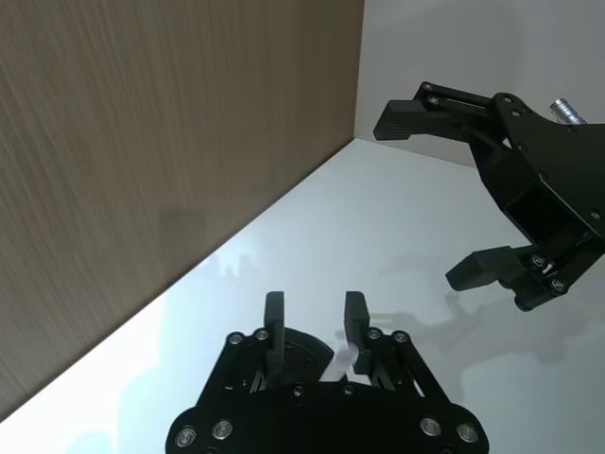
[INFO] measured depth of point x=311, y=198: 60.7 cm
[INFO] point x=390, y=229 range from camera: 53.5 cm
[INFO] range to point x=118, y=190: 34.5 cm
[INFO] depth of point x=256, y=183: 53.6 cm
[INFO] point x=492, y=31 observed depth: 51.8 cm
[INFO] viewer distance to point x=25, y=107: 25.4 cm
